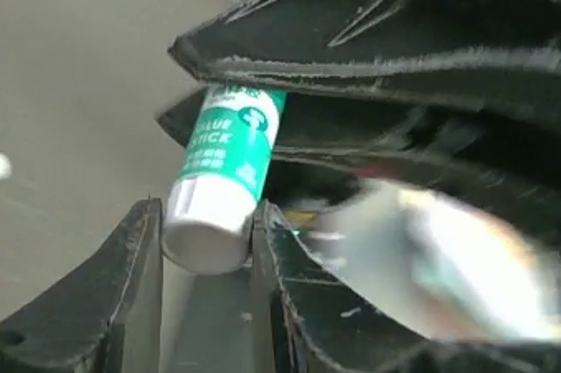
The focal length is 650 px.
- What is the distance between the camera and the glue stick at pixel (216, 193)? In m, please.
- 0.136m
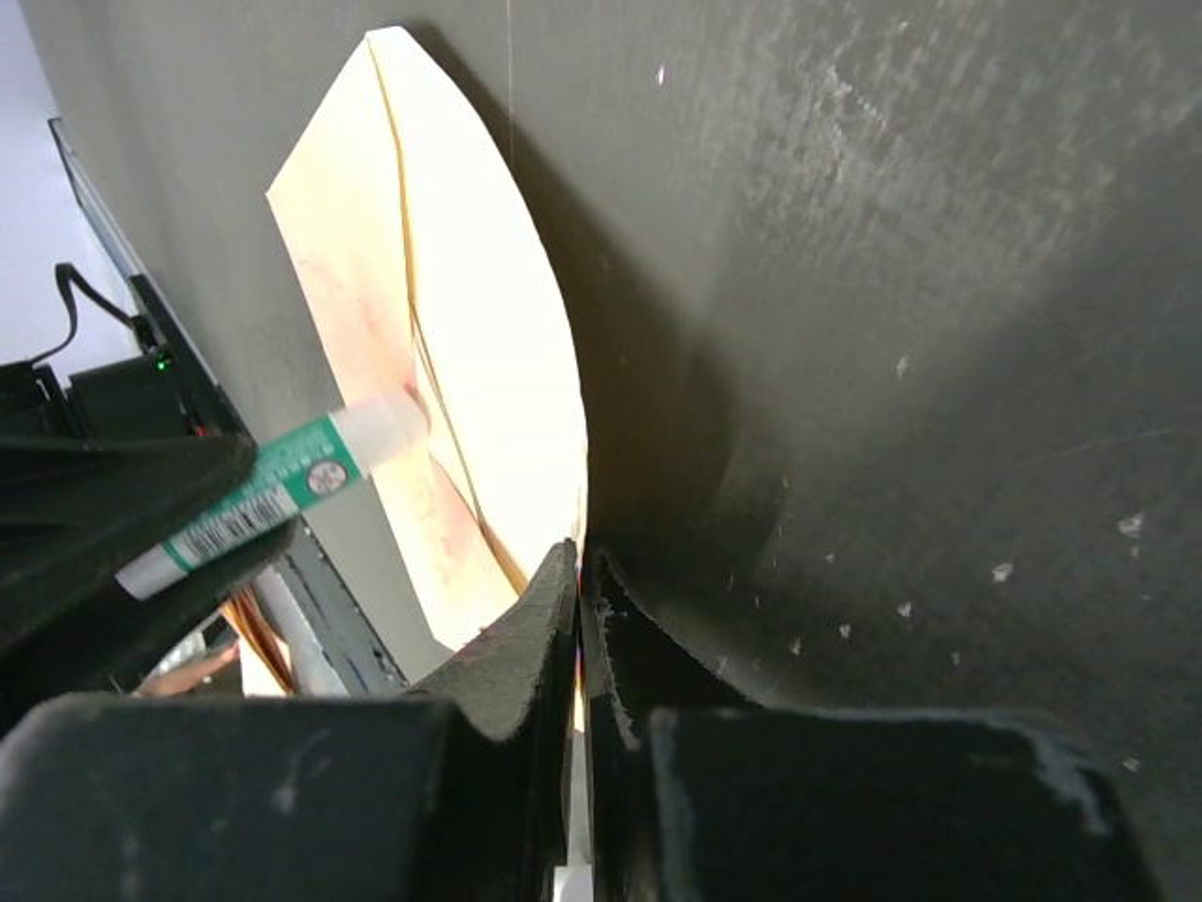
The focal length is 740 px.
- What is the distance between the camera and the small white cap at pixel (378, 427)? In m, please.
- 0.188m
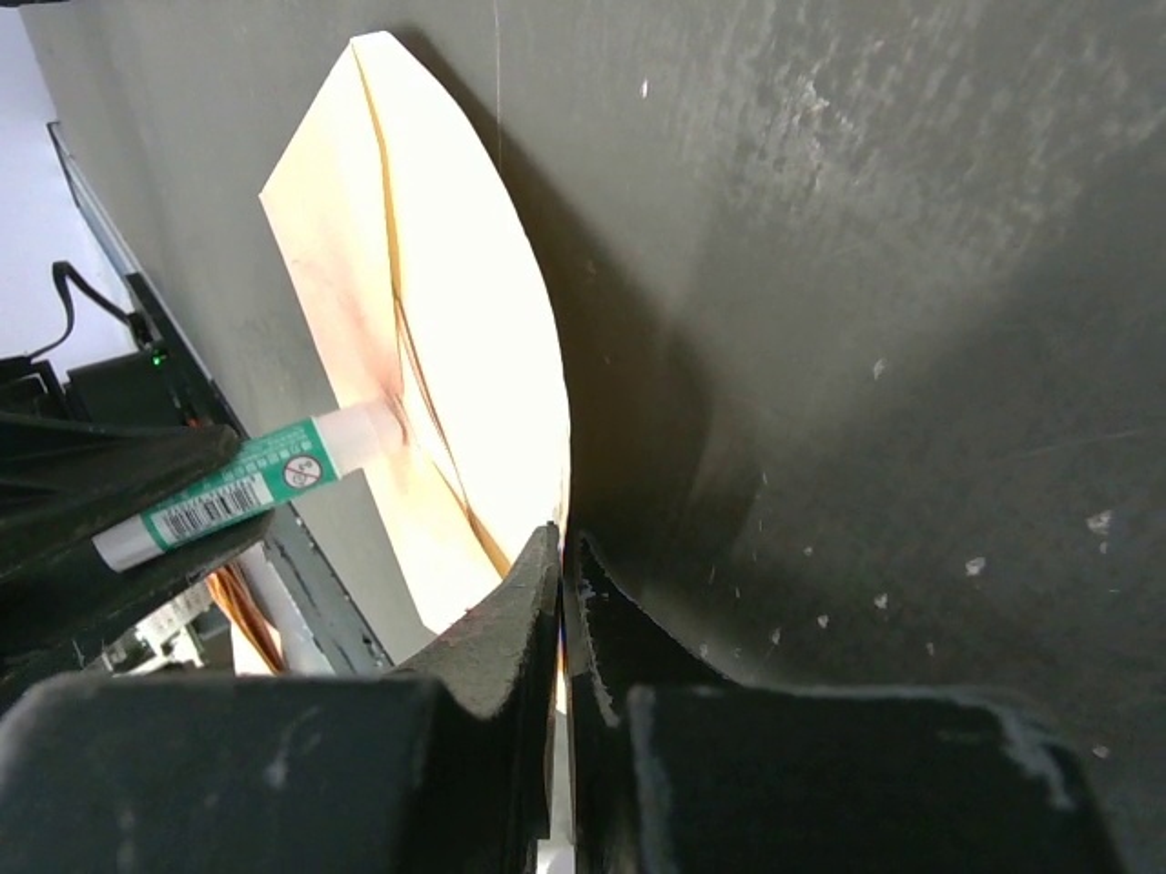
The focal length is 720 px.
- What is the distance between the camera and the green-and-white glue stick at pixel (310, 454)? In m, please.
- 0.191m
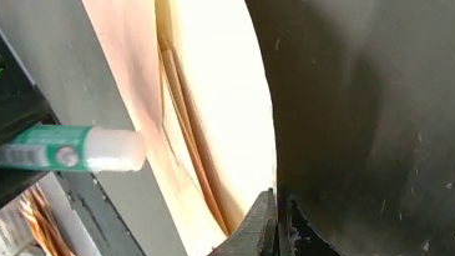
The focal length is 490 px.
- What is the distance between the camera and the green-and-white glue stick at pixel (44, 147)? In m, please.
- 0.203m
